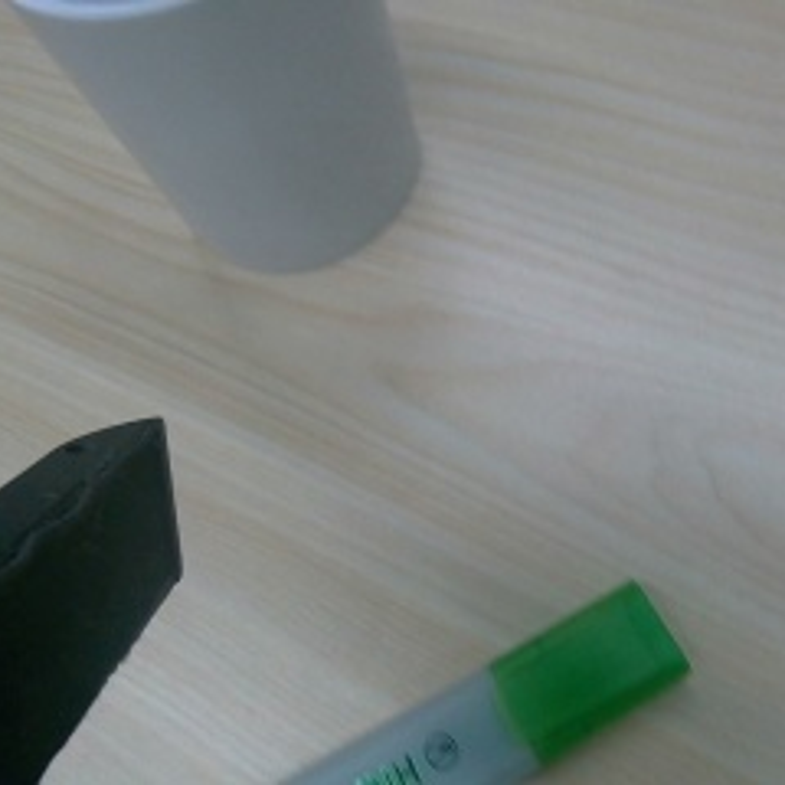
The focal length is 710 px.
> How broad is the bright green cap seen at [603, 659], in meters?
0.023 m, roughly.
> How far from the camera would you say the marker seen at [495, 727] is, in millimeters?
It's about 154 mm away.
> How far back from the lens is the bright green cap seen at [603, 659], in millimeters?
Maybe 157 mm.
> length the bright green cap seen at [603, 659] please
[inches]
It comes to about 1.6 in.
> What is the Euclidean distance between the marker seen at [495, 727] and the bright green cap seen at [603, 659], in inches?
roughly 1.1 in
